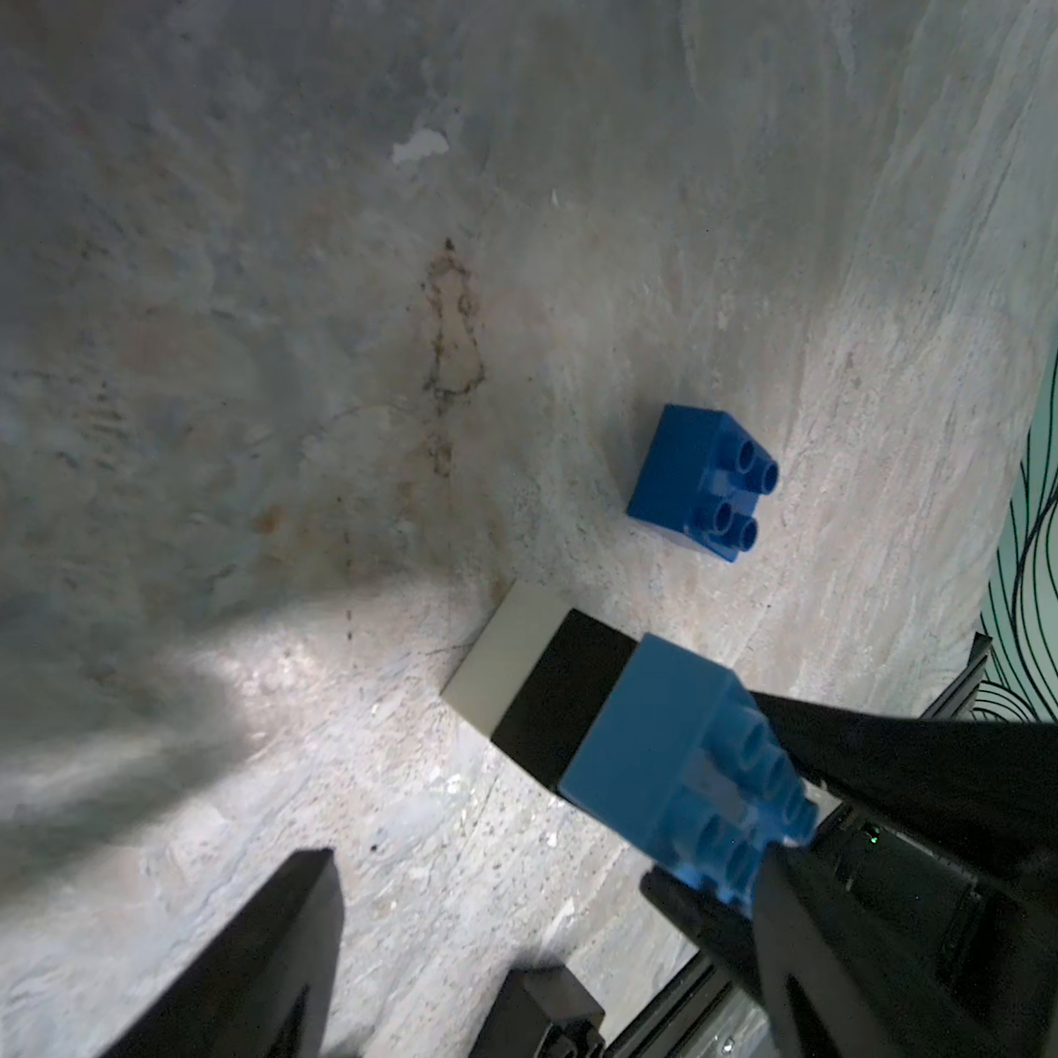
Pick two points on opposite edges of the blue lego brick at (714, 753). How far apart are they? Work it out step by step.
True size ≈ 3.2 cm
Edges: (645, 852), (753, 700)
Size in the image = √((753 - 645)² + (852 - 700)²) = 186 px
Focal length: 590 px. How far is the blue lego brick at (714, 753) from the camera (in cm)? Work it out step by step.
Distance = focal length × true size / size in the image = 590 × 3.2 / 186 = 10.2 cm
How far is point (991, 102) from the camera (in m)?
0.260
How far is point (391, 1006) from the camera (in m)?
0.150
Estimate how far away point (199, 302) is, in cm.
8.8
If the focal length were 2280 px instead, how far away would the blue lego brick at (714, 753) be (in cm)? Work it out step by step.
Distance = focal length × true size / size in the image = 2280 × 3.2 / 186 = 39.2 cm
